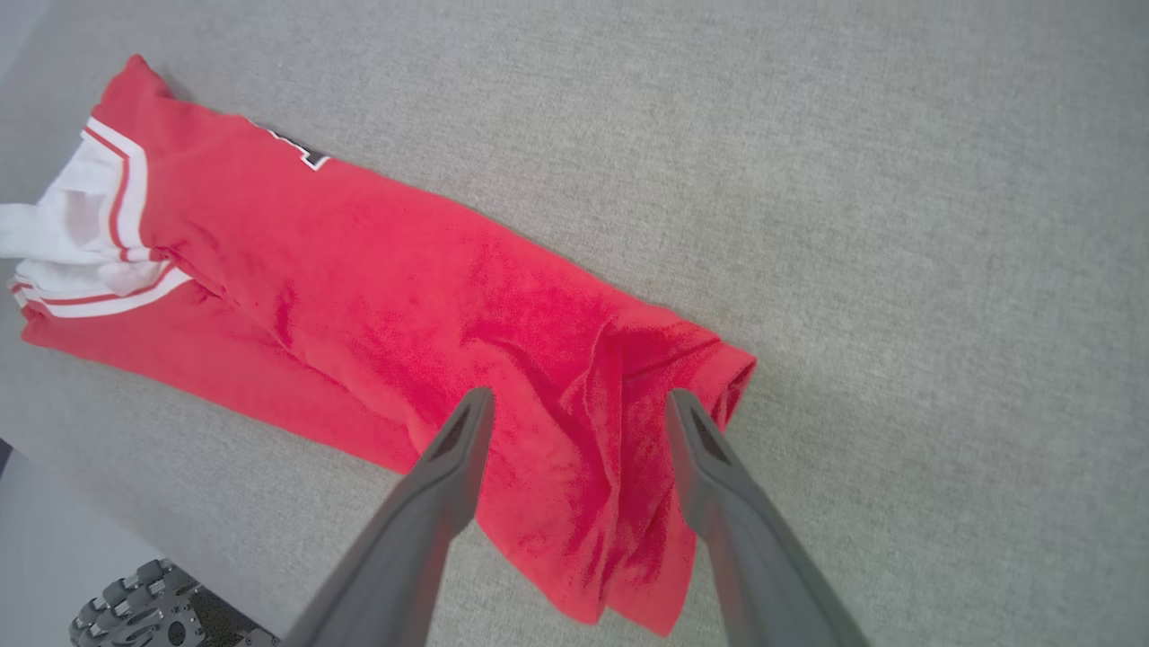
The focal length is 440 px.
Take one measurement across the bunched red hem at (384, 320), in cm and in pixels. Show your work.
Actual size ≈ 12.9 cm
Edge pixels: (323, 443), (446, 199)
Size in the image = √((446 - 323)² + (443 - 199)²) = 273 px
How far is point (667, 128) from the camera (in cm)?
20.7
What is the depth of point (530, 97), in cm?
22.6
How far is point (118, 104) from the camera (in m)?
0.257
